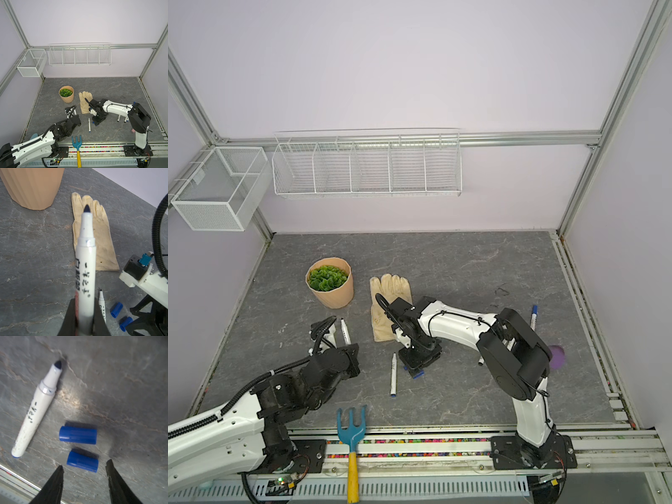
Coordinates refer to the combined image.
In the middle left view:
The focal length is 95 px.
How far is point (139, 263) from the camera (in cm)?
16.3
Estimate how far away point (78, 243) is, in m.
0.057
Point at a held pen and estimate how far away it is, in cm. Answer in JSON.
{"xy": [85, 270], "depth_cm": 5.6}
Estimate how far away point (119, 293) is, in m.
0.254
